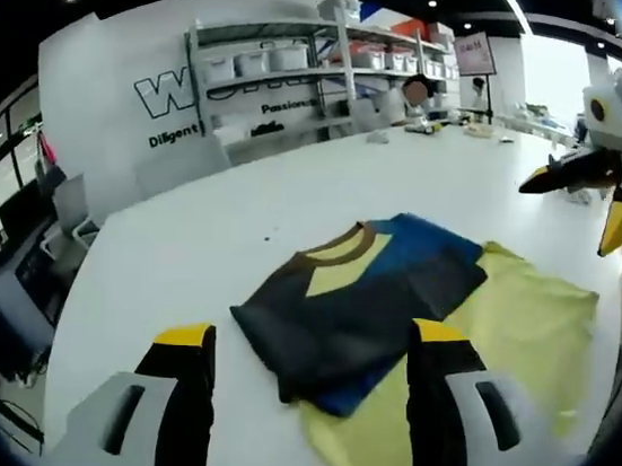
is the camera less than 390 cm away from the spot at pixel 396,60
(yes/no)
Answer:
yes
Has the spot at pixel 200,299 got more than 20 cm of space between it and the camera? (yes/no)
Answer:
yes
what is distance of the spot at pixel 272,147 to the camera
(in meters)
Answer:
2.495 m
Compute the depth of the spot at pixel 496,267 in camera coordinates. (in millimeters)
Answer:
270 mm
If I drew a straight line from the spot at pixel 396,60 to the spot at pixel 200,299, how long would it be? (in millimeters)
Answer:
3421 mm
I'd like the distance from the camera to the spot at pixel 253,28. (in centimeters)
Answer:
160.1 cm
